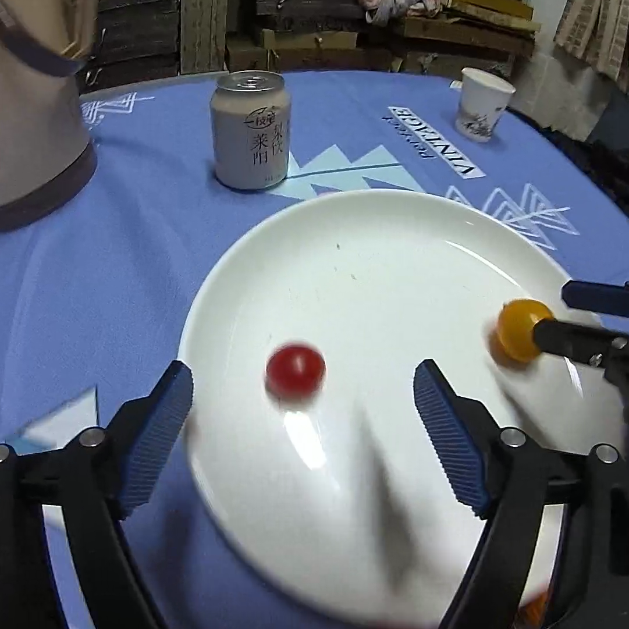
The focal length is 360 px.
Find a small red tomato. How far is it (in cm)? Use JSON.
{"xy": [294, 368], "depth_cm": 15.7}
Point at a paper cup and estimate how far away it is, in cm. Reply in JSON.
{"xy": [484, 94], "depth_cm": 35.8}
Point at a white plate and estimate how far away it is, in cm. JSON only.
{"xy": [333, 494], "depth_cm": 14.0}
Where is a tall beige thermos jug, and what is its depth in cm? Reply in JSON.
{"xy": [10, 160], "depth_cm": 21.4}
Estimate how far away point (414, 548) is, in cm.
12.1
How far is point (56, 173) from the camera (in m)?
0.257
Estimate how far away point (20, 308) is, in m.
0.195
